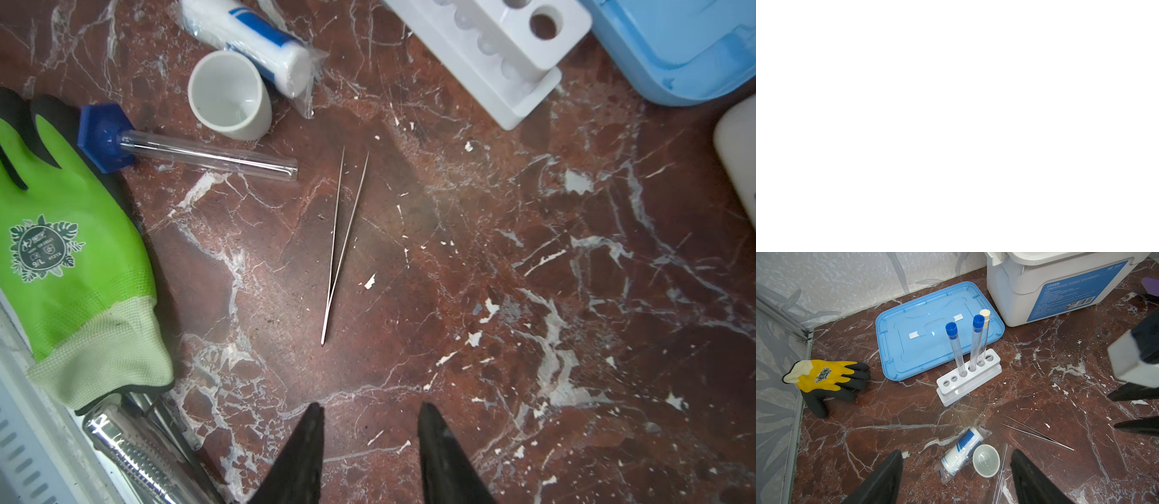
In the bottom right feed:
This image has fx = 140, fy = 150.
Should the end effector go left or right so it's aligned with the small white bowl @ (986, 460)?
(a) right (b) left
a
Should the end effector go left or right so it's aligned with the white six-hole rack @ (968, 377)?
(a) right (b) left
a
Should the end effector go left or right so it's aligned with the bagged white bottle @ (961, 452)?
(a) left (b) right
b
